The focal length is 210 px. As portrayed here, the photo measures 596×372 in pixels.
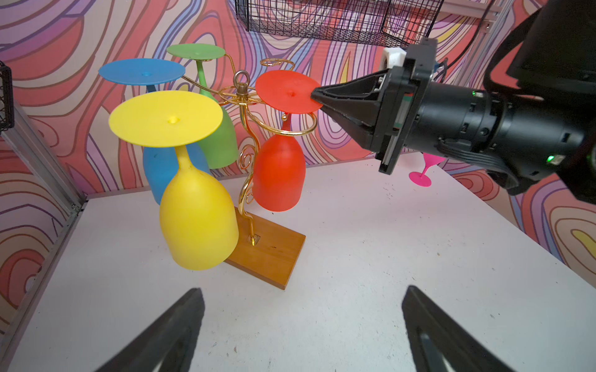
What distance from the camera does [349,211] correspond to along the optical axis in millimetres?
586

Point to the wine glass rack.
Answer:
[271,254]

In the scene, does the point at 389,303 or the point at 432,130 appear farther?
the point at 389,303

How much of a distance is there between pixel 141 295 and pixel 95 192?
1.163 feet

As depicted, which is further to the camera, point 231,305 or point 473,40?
point 473,40

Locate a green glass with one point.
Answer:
(219, 138)

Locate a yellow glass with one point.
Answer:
(196, 225)

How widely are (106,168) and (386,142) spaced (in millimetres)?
668

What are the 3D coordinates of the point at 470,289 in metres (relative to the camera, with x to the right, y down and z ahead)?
(0.371, 0.219, 0.455)

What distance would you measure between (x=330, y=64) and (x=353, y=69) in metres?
0.08

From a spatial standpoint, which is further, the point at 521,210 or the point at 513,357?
the point at 521,210

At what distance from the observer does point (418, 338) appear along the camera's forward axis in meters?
0.08

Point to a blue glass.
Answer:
(142,71)

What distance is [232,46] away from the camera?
48.3cm

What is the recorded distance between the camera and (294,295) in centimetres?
40.8

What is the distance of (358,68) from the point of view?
61.7 centimetres

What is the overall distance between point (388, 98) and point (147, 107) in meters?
0.19

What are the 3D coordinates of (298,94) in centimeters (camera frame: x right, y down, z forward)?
(-0.1, -8.8, 22.2)

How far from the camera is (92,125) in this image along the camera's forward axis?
1.547 ft

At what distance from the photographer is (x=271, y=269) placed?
419mm

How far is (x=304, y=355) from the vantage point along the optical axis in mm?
341
